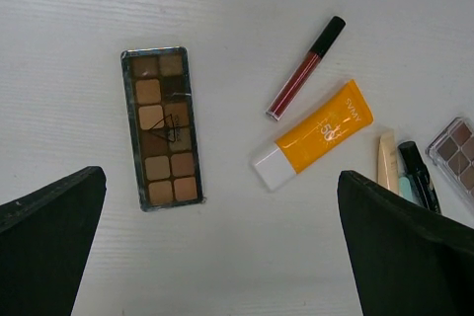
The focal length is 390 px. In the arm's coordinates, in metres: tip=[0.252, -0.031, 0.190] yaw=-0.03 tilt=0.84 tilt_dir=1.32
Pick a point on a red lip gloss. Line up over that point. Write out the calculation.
Red lip gloss: pixel (337, 25)
Spot straight below the gripper: (177, 139)
Error right in the picture ≈ 0.134 m
Error up in the picture ≈ 0.097 m
Picture right, in the arm's axes = (cos(yaw), sin(yaw)) = (cos(-0.03), sin(-0.03)) = (1.000, -0.030)
Picture up, in the arm's axes = (-sin(yaw), cos(yaw)) = (0.030, 1.000)
Move = error right * picture right + error up * picture up = 0.134 * (1.000, -0.030) + 0.097 * (0.030, 1.000) = (0.137, 0.093) m
Goal = tip + move = (0.252, -0.031) + (0.137, 0.093) = (0.389, 0.062) m
Length of the move = sqrt(0.137^2 + 0.093^2) = 0.166 m
Lined up before moving (within 0.02 m)? 0.166 >= 0.02, so no
